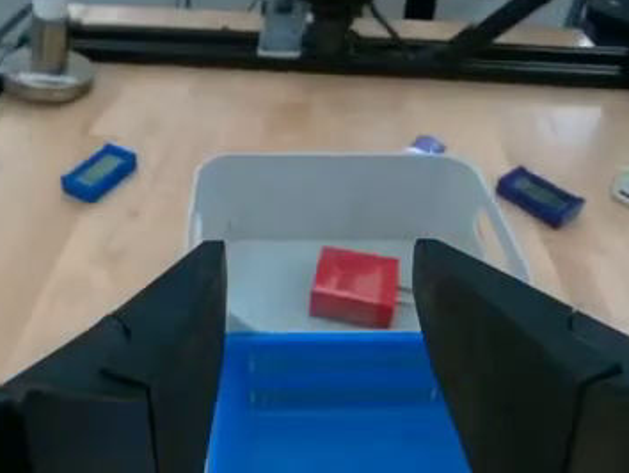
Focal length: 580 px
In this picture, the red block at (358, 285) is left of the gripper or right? Looks like right.
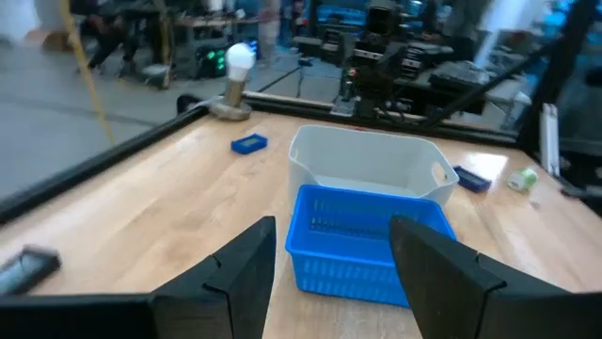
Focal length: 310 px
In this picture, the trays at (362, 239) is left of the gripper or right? Looks like right.
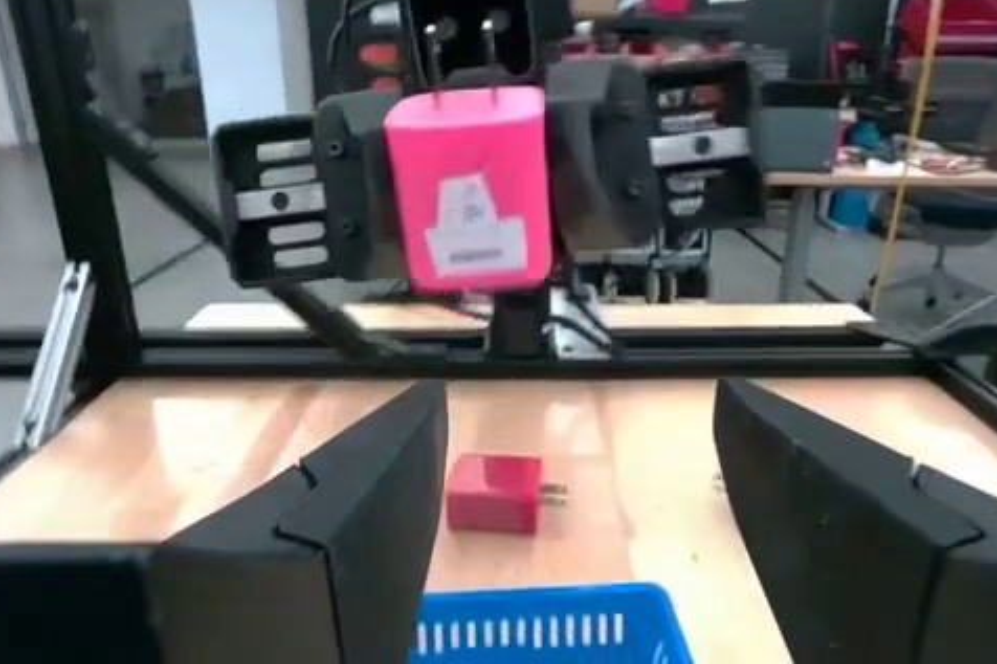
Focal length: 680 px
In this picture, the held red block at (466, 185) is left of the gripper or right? Looks like left.
